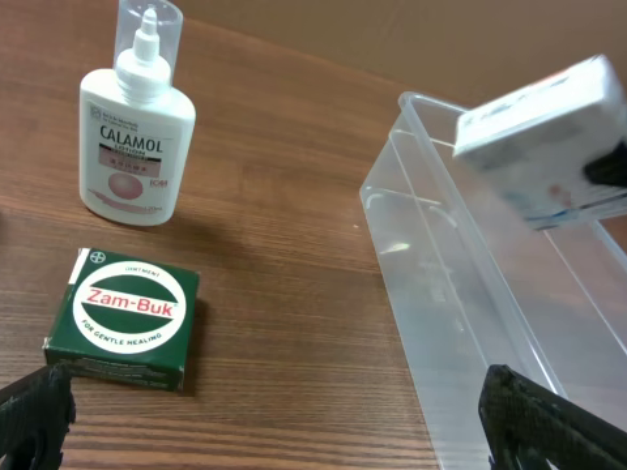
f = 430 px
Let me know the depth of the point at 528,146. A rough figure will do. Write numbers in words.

two hundred fifty-two millimetres

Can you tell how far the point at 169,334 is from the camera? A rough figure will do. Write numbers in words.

two hundred eight millimetres

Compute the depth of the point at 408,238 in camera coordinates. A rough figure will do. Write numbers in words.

three hundred seven millimetres

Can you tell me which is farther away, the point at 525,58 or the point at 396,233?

the point at 525,58

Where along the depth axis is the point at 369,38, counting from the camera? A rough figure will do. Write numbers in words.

six hundred millimetres

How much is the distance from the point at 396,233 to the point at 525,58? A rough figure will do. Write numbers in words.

four hundred ninety-five millimetres

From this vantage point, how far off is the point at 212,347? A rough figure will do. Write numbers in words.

two hundred forty-three millimetres

